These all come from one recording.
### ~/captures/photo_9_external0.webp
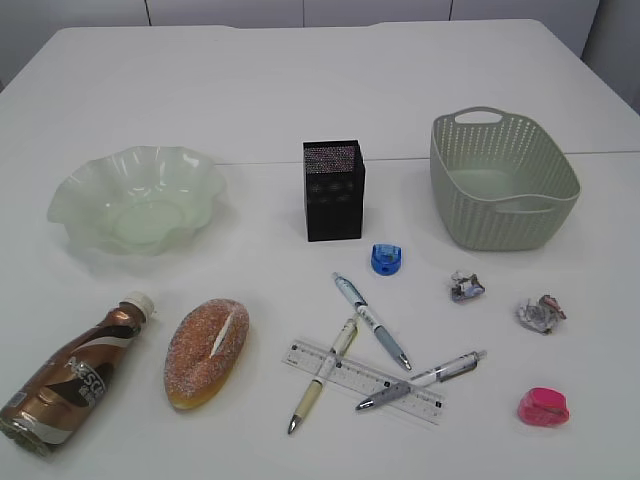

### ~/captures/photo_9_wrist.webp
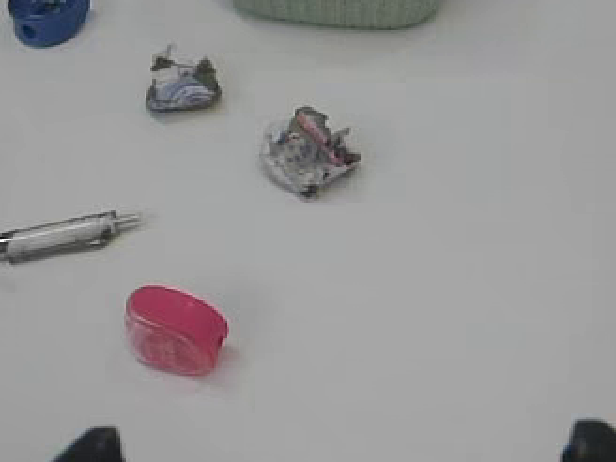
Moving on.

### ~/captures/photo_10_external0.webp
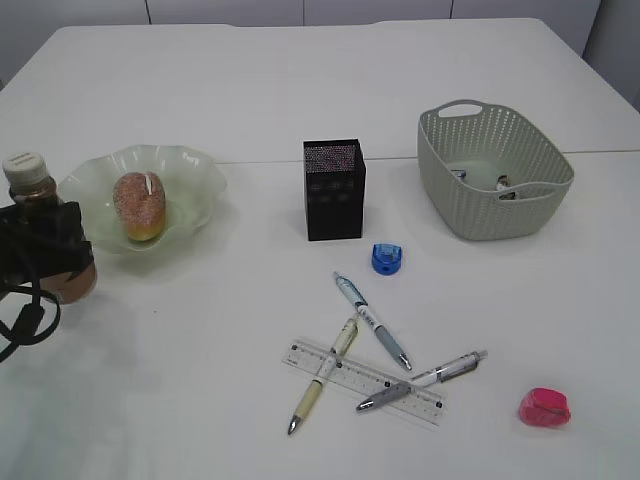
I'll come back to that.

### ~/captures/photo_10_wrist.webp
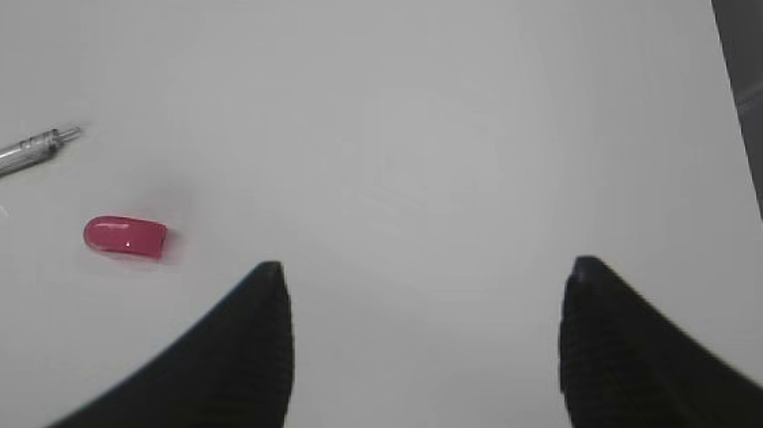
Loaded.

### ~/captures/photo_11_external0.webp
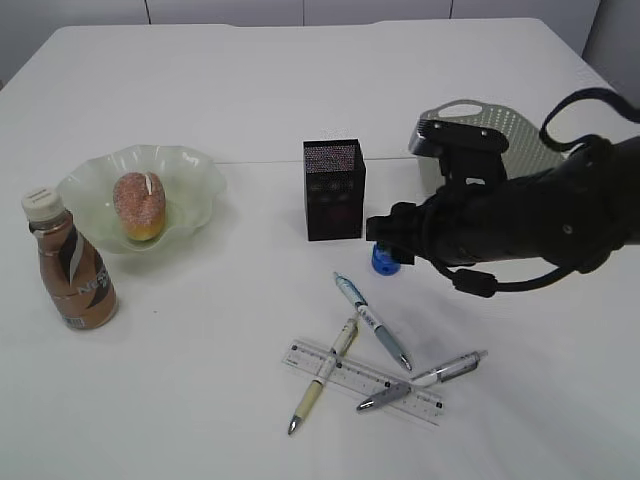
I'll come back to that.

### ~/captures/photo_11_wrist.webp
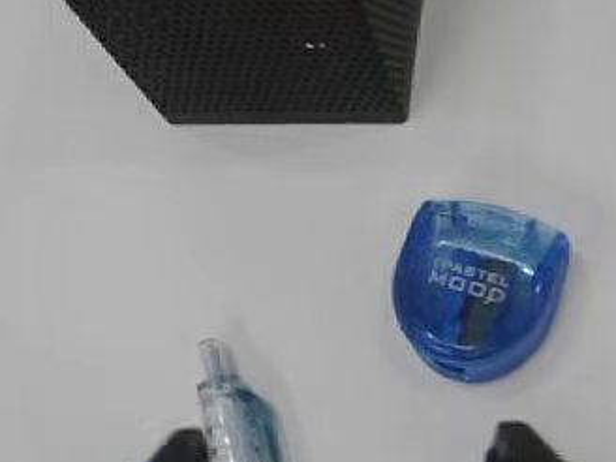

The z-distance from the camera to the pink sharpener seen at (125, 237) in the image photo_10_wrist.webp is 353 mm.
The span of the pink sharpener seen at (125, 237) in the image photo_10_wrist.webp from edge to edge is 19 mm.
